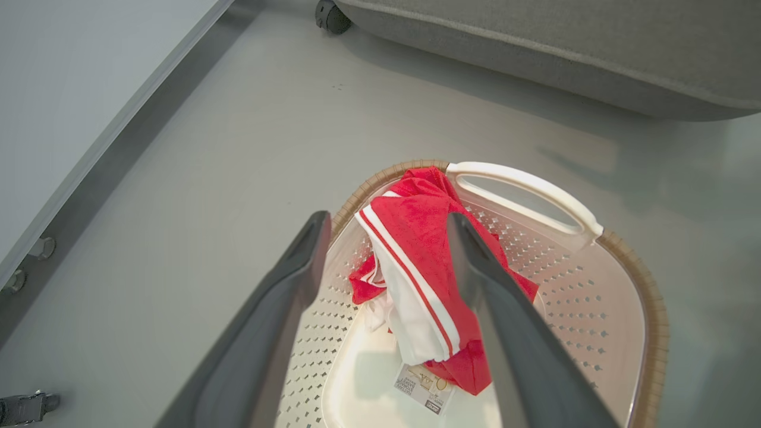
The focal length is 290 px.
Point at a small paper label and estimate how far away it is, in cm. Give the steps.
Position in the image: (425, 389)
Edges: (399, 371), (447, 401)
Apparent size = sqrt((447 - 399)^2 + (401 - 371)^2) = 57 px
True size: about 5.7 cm
Depth = focal length * true size / apparent size = 290 * 5.7 / 57 = 29.0 cm
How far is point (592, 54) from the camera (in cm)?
27.8
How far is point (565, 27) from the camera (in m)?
0.27
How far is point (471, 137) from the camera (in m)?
0.40
